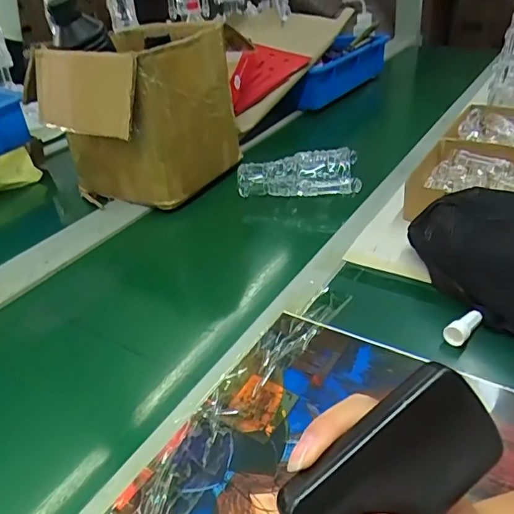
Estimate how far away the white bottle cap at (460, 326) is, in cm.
48.9
